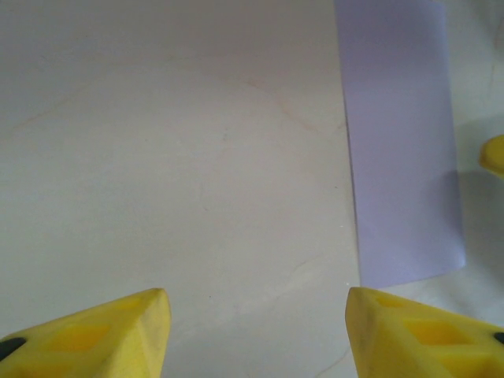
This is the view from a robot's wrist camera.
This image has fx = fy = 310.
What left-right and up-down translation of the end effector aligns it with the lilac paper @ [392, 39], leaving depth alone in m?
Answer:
Right by 0.095 m; up by 0.073 m.
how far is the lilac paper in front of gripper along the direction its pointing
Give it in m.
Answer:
~0.171 m.
